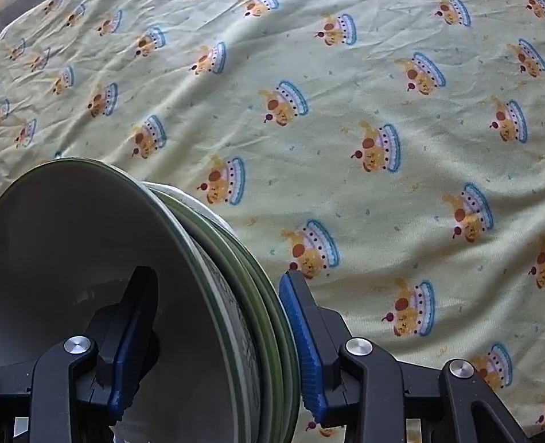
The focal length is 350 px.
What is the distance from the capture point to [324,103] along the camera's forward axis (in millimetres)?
259

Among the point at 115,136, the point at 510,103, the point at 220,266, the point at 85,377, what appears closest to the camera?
the point at 85,377

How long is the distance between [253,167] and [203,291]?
0.604ft

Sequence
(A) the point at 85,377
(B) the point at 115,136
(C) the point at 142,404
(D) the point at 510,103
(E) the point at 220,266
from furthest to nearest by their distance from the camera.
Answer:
(B) the point at 115,136
(D) the point at 510,103
(C) the point at 142,404
(E) the point at 220,266
(A) the point at 85,377

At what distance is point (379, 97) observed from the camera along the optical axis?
0.25 meters

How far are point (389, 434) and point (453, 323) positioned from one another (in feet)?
0.60

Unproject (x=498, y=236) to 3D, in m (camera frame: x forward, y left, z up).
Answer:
(0.214, -0.162, -0.014)

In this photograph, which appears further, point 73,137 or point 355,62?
point 73,137

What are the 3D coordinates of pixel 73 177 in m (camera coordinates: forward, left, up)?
(0.099, 0.063, 0.013)

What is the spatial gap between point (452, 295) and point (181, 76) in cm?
28.0

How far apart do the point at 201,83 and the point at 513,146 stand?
0.26m

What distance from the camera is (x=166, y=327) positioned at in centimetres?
12.4

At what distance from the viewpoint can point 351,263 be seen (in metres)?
0.23

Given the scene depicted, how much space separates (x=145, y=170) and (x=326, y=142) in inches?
5.73

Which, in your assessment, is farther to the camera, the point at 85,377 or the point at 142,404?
the point at 142,404

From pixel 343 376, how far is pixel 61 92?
0.39 metres

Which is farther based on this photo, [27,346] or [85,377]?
[27,346]

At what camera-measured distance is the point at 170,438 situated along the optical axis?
11.4 centimetres

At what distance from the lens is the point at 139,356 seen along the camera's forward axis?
83 millimetres

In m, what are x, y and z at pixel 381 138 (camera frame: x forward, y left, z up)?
(0.245, -0.081, 0.058)

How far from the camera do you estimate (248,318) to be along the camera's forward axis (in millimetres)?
94

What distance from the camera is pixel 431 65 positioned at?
0.810 ft

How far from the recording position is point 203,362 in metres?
0.12
